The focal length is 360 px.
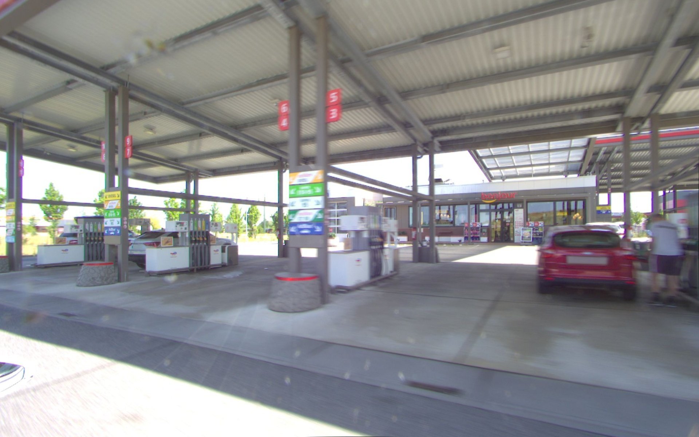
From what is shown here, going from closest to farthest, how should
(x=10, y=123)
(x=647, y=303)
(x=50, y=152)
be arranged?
(x=647, y=303)
(x=10, y=123)
(x=50, y=152)

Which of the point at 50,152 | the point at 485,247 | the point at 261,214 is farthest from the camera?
the point at 261,214

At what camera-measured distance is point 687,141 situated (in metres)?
21.8

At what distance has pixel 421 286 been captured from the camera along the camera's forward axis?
362 inches

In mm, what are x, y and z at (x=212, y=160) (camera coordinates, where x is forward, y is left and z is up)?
(19910, 7661, 3482)

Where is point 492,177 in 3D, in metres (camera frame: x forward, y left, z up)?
(26.84, -10.73, 3.41)

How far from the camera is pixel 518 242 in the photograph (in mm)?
25816

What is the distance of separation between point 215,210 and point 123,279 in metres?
38.6

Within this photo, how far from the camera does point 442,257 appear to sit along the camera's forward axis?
1706cm

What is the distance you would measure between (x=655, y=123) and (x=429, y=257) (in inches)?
326

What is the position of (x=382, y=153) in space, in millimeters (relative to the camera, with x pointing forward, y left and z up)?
(16704, -1518, 3226)

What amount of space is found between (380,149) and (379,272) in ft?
27.5

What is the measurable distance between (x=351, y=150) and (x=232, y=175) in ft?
27.6

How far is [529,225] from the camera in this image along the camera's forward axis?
2520 cm

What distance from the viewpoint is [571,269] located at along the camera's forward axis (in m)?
7.07

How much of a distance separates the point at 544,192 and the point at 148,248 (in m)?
24.4

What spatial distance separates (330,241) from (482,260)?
33.6 feet

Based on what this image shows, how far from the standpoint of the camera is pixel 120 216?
34.4 ft

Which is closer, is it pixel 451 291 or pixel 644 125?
pixel 451 291

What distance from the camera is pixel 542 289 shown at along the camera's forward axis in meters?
7.69

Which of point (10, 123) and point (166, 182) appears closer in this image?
point (10, 123)

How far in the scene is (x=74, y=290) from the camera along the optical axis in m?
9.02

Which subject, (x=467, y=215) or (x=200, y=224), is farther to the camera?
(x=467, y=215)
